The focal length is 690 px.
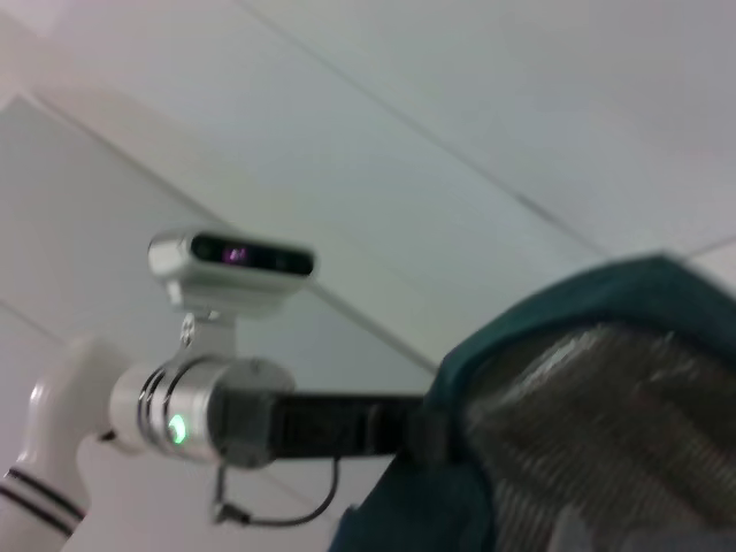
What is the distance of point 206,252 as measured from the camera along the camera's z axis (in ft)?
1.185

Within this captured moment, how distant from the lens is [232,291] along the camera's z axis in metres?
0.388

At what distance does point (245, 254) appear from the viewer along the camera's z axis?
0.376m

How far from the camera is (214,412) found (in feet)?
1.098

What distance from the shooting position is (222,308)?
0.392m

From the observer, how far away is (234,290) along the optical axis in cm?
38.8
